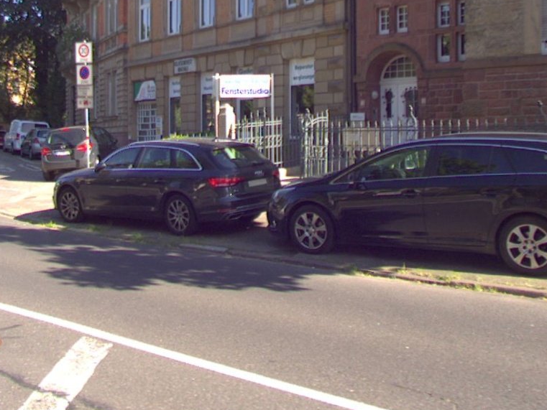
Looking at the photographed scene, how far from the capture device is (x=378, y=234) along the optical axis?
8998 millimetres

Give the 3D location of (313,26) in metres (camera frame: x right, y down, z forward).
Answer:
(1.21, -5.27, 21.61)

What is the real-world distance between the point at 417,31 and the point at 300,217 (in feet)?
37.9

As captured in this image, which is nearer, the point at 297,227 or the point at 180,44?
the point at 297,227

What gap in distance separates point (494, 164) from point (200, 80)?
20011mm

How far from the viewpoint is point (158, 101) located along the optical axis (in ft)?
106

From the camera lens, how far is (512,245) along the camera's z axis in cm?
823

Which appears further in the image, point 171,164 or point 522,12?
point 522,12

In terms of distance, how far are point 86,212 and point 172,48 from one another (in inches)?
659

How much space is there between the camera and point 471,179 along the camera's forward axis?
8.30 m

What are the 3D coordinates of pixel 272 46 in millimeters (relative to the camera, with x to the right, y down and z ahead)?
(-24, -5096, 23368)

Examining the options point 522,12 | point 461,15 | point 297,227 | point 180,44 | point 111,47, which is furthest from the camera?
point 111,47

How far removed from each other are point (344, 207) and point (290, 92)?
47.5 ft

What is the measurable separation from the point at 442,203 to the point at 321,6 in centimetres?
1433

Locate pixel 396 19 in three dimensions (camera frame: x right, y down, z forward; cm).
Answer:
(342, -505, 1995)

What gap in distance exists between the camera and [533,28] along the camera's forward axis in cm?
1600

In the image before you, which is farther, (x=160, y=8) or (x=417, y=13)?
(x=160, y=8)

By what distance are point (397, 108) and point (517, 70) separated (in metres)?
4.96

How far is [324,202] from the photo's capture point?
9415mm

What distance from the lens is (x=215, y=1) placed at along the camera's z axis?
25.8 m

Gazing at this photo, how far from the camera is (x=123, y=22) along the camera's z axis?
102 feet

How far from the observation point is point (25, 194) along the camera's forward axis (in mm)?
17299

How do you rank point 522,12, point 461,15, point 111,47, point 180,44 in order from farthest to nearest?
point 111,47
point 180,44
point 461,15
point 522,12
